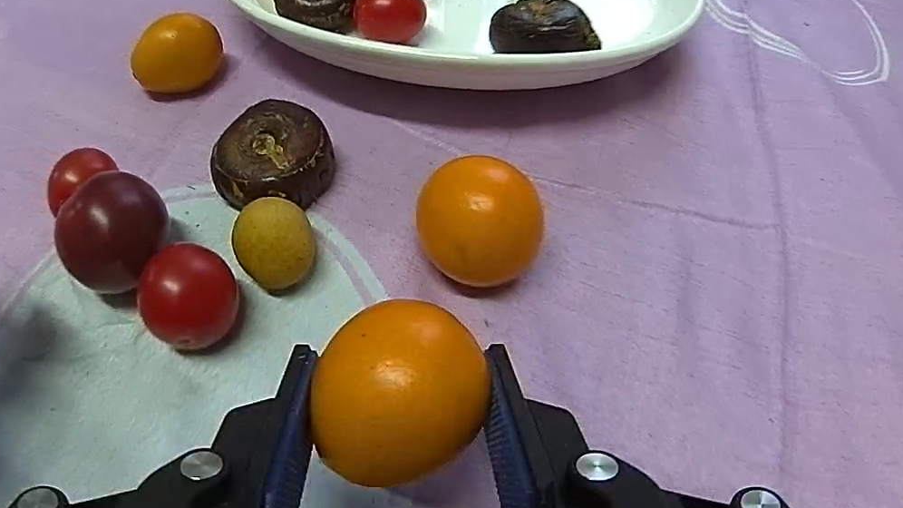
What depth direction, closer to the camera or farther from it, takes the orange citrus fruit near [399, 392] to the purple cloth near [807, 238]? farther
If the robot picked up the purple cloth near [807, 238], would it need to carry it left or right to reach the orange citrus fruit near [399, 392]? left
On the screen, to get to the purple cloth near [807, 238], which vertical direction does the orange citrus fruit near [399, 392] need to take? up
is a 7 cm opening between the fingers too small for the orange citrus fruit near [399, 392]? no
